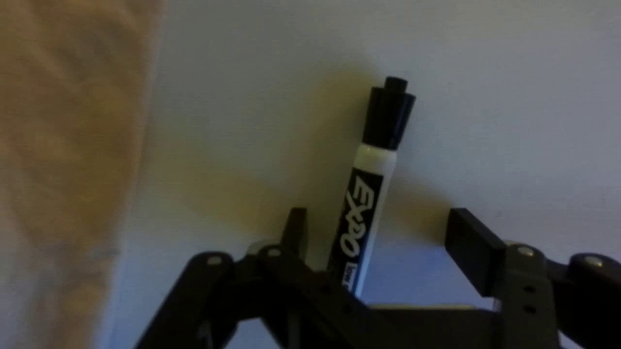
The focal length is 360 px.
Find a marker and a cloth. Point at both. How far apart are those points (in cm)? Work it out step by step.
Marker: pixel (391, 103), depth ≈ 14.0 cm
Cloth: pixel (78, 44), depth ≈ 14.3 cm
Offset across the image ≈ 12.7 cm
Depth offset = 14.3 - 14.0 = 0.3 cm
Straight-line distance = √(offset across the image² + depth offset²) = √(12.7² + 0.3²) = 12.7 cm
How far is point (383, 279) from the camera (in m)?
0.170
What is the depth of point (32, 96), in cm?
14.7
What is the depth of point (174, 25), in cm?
14.4
